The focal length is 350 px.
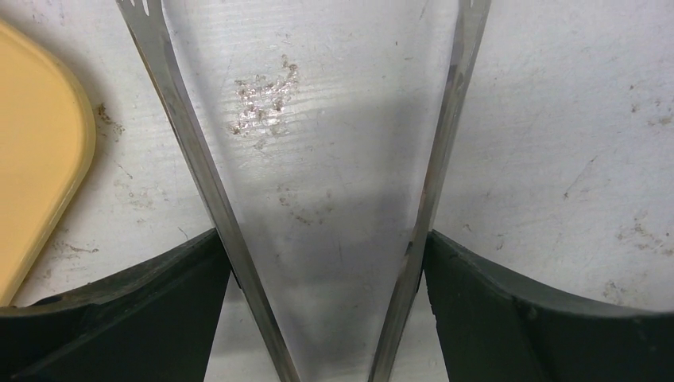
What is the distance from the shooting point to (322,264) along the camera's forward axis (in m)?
0.155

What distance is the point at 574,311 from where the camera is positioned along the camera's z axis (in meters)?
0.061

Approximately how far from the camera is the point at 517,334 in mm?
68

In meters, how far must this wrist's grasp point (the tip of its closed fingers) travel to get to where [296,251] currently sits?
0.015

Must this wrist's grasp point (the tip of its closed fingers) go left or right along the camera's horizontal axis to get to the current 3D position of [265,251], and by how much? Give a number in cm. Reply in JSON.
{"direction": "left", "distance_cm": 2.6}

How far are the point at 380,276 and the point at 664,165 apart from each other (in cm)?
13.3

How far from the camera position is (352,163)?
14.7 cm

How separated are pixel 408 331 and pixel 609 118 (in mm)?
128

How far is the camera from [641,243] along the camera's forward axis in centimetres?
15.4

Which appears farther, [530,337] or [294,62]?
[294,62]

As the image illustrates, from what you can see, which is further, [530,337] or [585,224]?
[585,224]

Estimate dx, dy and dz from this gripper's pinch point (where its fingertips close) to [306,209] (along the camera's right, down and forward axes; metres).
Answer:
(-0.007, -0.011, 0.001)

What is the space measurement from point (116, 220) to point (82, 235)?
18mm

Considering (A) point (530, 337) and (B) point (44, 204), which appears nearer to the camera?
(A) point (530, 337)

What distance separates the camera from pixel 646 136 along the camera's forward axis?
0.479 ft

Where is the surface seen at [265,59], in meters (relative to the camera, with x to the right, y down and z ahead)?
(-0.028, -0.055, 0.139)

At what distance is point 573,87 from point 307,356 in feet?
0.548

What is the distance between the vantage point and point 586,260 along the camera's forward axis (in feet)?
0.511

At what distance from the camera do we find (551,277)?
157 millimetres

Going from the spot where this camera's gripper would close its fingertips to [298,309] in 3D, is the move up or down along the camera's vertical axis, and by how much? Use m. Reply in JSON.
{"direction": "down", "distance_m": 0.036}

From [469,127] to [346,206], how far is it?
0.062 m

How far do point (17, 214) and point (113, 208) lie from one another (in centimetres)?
4.0

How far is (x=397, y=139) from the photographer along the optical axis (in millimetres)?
145

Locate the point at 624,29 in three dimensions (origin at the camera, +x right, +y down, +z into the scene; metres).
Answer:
(0.118, -0.067, 0.138)

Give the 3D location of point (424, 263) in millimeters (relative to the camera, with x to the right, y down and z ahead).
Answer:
(37, 28, 141)
